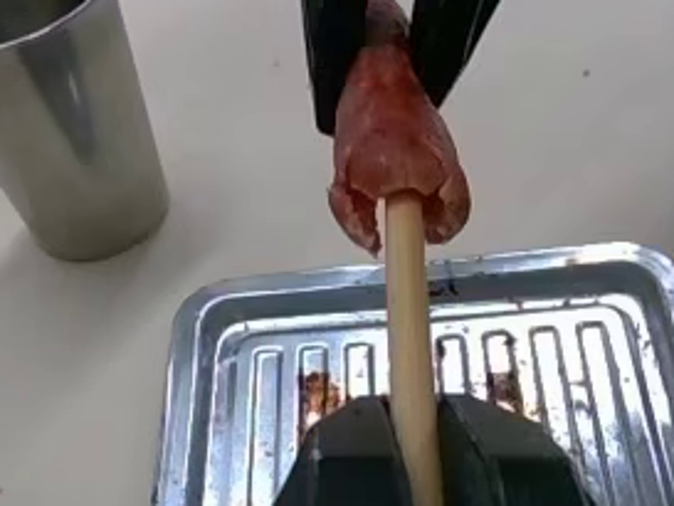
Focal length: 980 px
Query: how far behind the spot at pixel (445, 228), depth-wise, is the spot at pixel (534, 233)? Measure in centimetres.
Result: 16.3 centimetres.
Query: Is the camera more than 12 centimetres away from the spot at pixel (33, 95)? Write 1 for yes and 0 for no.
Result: 1
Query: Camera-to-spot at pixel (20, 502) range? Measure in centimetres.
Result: 24.8 centimetres.
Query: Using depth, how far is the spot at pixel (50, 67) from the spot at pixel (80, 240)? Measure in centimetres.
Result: 5.9 centimetres.
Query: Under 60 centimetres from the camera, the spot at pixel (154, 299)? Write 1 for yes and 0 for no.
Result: 1
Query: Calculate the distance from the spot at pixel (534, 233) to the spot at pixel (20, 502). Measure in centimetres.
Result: 16.2 centimetres.
